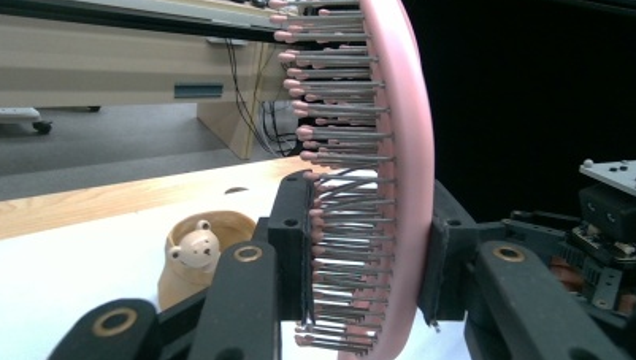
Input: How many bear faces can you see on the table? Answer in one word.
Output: One
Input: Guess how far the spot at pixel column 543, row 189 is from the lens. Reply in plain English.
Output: I'd say 103.3 centimetres.
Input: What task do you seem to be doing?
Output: I seem to be picking up or moving a pink hairbrush with my gripper.
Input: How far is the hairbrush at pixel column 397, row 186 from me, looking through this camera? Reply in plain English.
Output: It's roughly 7.8 centimetres from the lens.
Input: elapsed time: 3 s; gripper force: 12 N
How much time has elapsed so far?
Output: 3 seconds
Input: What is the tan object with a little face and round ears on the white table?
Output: It is a small tan cup or holder with a bear figure on it.
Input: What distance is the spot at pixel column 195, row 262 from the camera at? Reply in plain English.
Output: I'd say 24.2 centimetres.
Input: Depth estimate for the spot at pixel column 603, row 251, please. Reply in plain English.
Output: About 24.1 centimetres.
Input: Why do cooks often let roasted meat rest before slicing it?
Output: Resting helps the meat keep more of its juices when it is cut.
